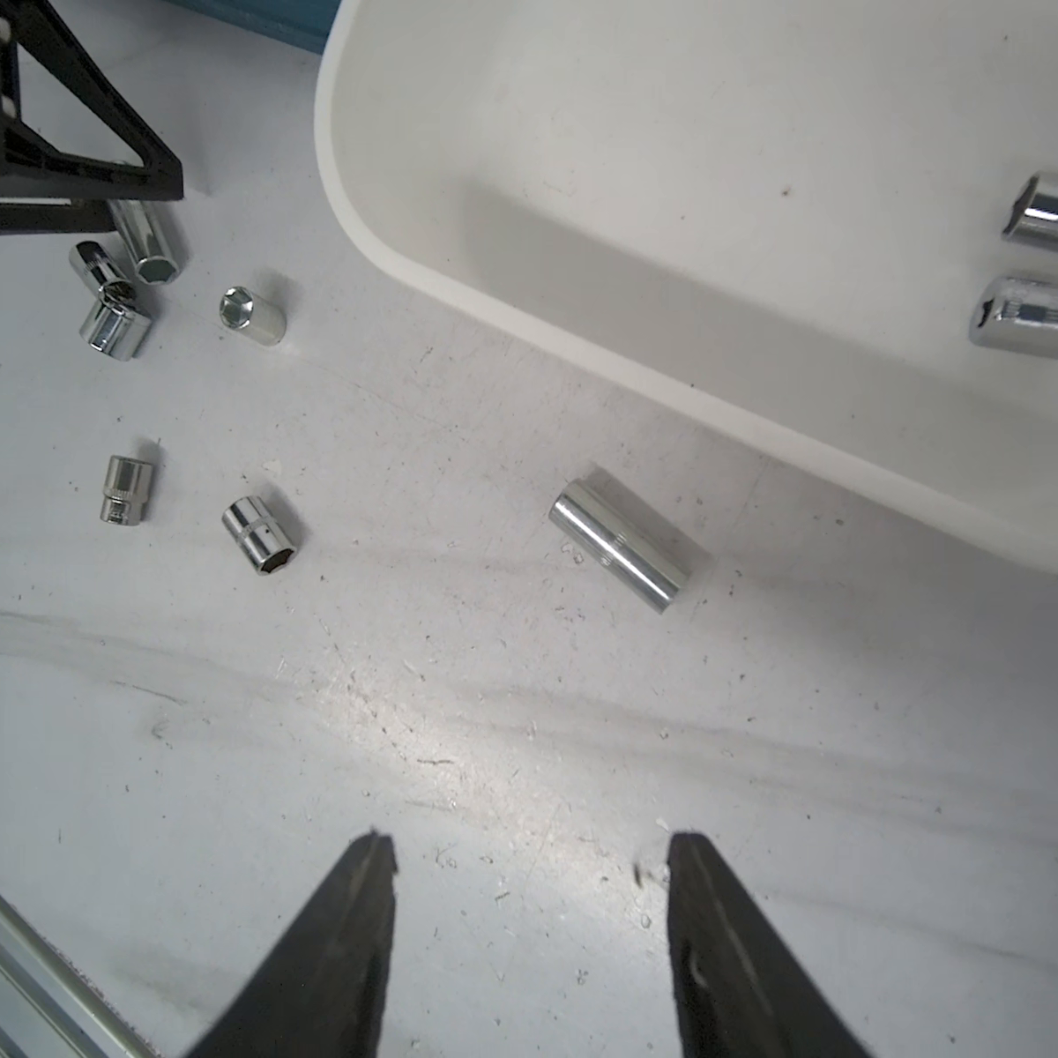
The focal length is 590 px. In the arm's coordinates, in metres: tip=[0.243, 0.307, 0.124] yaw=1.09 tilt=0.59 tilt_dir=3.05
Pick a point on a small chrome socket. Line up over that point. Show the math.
Small chrome socket: pixel (249, 523)
Spot straight below the gripper: (617, 714)
Gap right in the image ~ -0.139 m
Gap up in the image ~ 0.062 m
Image right, in the arm's axes = (cos(yaw), sin(yaw)) = (cos(1.09), sin(1.09)) = (0.462, 0.887)
Image up, in the arm's axes = (-sin(yaw), cos(yaw)) = (-0.887, 0.462)
Move = gap right * image right + gap up * image up = -0.139 * (0.462, 0.887) + 0.062 * (-0.887, 0.462) = (-0.119, -0.095) m
Goal = tip + move = (0.243, 0.307) + (-0.119, -0.095) = (0.124, 0.212) m
Distance to move = sqrt((-0.119)**2 + (-0.095)**2) = 0.152 m
Lined up before moving (within 0.02 m)? 0.152 >= 0.02, so no
